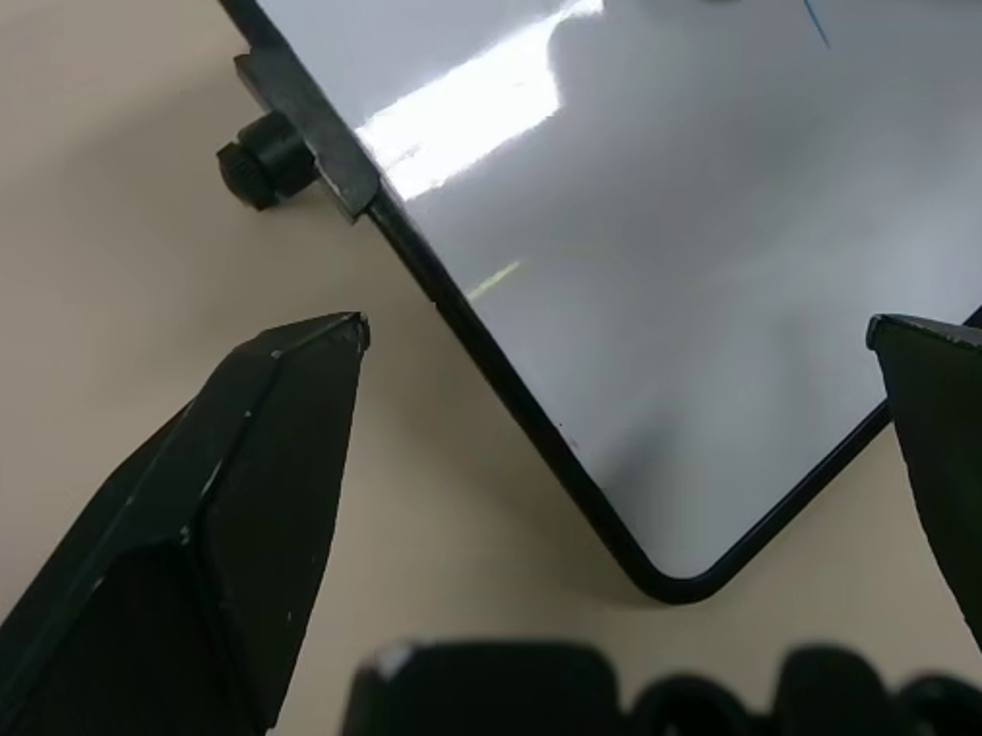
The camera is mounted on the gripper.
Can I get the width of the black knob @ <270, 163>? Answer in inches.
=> 0.6 inches
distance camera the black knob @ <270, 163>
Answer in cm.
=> 12.3 centimetres
